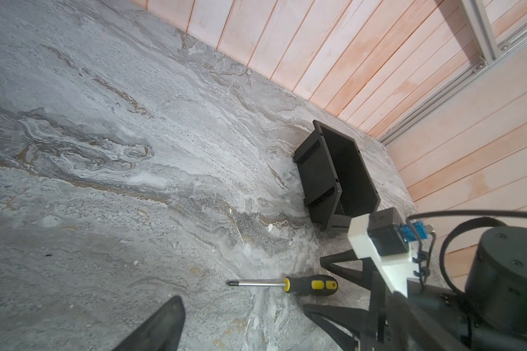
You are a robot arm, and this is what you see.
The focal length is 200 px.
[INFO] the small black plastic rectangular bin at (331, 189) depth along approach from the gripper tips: 8.3 in.
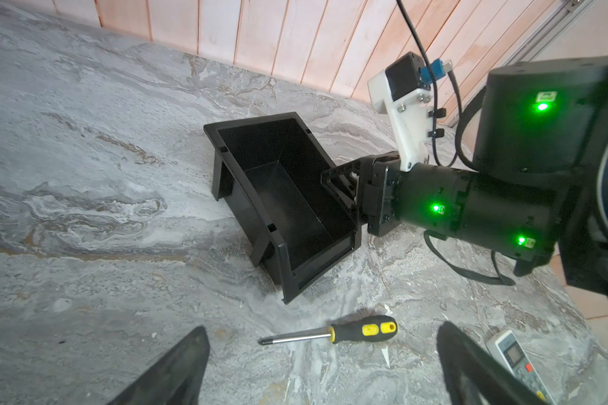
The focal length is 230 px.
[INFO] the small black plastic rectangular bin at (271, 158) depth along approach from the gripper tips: 10.2 in.
